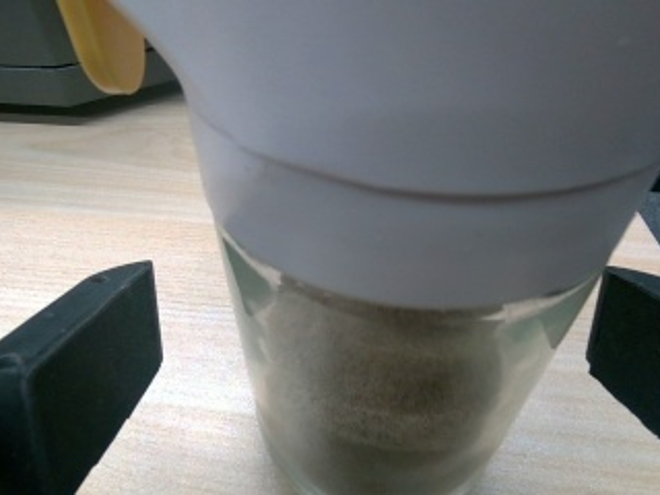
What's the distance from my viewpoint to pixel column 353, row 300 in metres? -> 0.062 m
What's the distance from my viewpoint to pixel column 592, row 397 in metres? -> 0.136 m
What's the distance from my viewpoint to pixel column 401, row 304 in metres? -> 0.061 m
